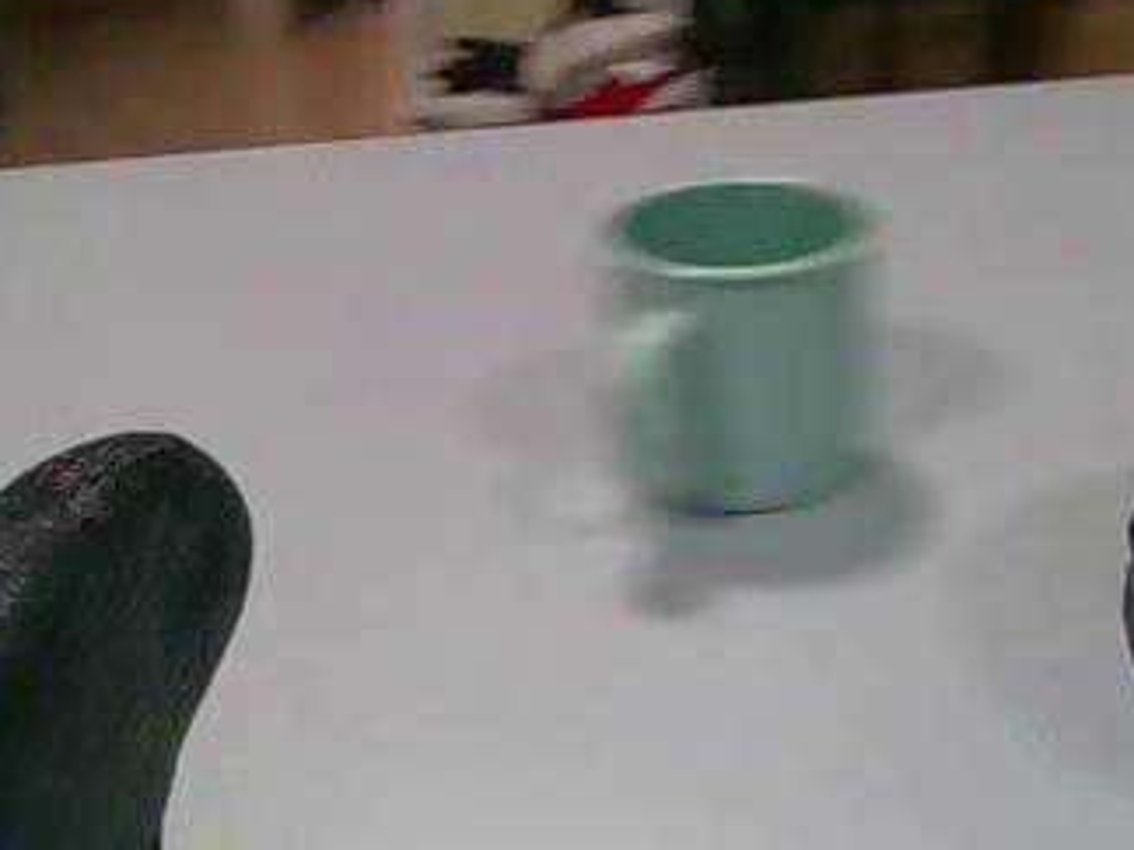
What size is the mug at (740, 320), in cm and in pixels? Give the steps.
Real span ≈ 10.3 cm
Endpoints: (740, 183), (740, 512)
Span in the image = 512 − 183 = 329 px
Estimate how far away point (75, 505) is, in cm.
8.4
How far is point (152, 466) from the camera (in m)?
0.092
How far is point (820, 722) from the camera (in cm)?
33.4
